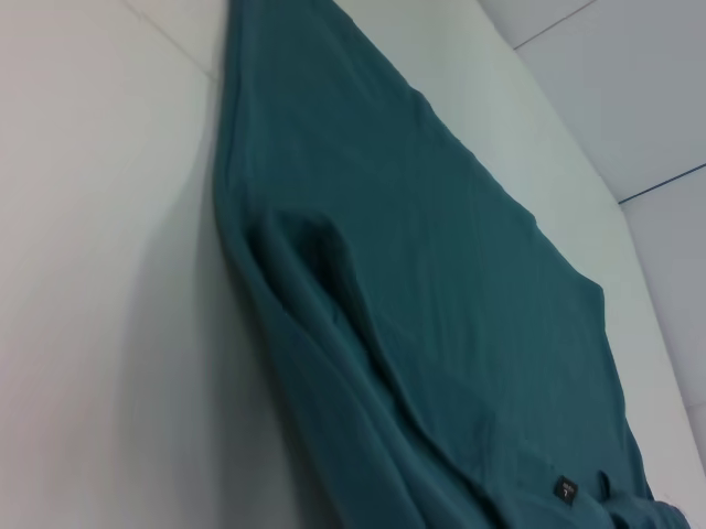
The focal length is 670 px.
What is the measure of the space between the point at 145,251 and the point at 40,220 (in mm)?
39

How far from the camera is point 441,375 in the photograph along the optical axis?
36.8 centimetres

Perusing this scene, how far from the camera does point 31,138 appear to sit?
0.719ft

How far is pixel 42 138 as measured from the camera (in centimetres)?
22.3

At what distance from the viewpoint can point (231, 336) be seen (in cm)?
25.7

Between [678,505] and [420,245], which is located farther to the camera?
[678,505]

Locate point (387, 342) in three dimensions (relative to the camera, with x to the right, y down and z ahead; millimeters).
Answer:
(21, 36, 331)

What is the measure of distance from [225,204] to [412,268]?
0.520 ft

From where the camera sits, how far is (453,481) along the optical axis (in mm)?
323

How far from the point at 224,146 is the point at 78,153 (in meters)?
0.076

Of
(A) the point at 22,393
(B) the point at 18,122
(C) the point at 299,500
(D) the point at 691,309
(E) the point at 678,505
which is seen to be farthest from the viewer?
(D) the point at 691,309

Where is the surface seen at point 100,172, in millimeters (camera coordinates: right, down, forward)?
(-86, -34, 238)

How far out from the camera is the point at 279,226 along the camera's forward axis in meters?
0.298

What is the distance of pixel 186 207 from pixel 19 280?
8.2 centimetres

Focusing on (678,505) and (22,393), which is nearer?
(22,393)

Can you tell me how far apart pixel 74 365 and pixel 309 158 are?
0.189 m

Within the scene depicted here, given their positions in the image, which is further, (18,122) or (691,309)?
(691,309)

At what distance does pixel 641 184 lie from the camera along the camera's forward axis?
1.142m

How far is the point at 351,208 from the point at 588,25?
0.694 metres

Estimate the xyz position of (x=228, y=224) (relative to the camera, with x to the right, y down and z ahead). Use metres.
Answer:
(-0.047, -0.018, 0.273)

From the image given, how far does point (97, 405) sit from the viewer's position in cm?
20.1

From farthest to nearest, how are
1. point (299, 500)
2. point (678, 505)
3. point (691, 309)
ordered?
1. point (691, 309)
2. point (678, 505)
3. point (299, 500)

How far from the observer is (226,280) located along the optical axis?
0.268m
